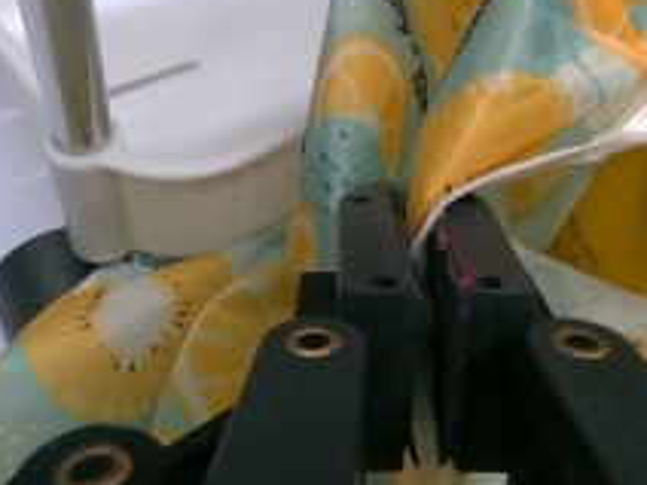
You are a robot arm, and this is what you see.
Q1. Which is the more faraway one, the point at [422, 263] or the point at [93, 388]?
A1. The point at [93, 388] lies farther out.

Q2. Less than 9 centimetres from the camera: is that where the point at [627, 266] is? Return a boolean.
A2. False

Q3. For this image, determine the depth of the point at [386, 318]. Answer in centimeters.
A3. It's about 7.8 centimetres away.

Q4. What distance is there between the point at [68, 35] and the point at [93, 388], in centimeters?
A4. Somewhere around 6.9 centimetres.

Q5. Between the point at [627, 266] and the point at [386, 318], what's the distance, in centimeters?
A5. Approximately 6.1 centimetres.

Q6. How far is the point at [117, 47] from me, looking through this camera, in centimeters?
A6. I'd say 21.3 centimetres.

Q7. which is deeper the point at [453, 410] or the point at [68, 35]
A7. It's the point at [68, 35].

